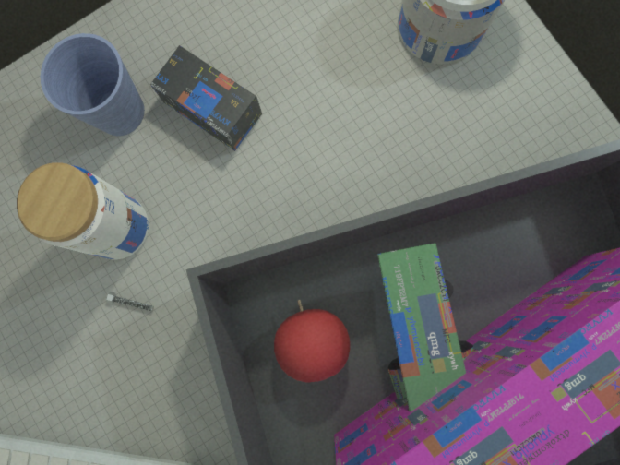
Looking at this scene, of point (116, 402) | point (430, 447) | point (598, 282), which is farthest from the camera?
point (116, 402)

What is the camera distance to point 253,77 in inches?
23.31

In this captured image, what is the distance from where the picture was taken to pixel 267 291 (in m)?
0.560

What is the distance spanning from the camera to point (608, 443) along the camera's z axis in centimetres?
53.4

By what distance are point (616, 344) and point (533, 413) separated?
2.50 inches

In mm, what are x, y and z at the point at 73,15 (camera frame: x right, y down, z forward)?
(-284, -261, 691)

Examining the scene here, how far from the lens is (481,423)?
35.3 centimetres

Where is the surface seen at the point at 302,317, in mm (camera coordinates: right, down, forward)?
(-7, 73, 502)

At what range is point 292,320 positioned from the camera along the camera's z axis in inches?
19.85

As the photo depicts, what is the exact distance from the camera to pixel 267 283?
56.1 cm

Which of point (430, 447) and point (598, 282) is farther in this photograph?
point (598, 282)

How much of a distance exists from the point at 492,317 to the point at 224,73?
35.1 cm

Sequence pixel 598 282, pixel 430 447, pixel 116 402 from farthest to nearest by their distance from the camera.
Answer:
1. pixel 116 402
2. pixel 598 282
3. pixel 430 447

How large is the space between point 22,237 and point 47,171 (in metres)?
0.173

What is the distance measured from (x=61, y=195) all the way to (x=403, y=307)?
27.4 cm

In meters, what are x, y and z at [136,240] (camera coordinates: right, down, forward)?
(-0.163, 0.007, 0.544)

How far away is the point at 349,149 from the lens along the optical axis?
1.901 ft

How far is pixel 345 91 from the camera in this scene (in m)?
0.587

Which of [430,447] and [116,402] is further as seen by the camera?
[116,402]

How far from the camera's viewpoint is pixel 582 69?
43.69 inches

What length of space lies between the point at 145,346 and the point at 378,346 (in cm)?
22.2

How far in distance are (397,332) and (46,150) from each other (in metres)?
0.395
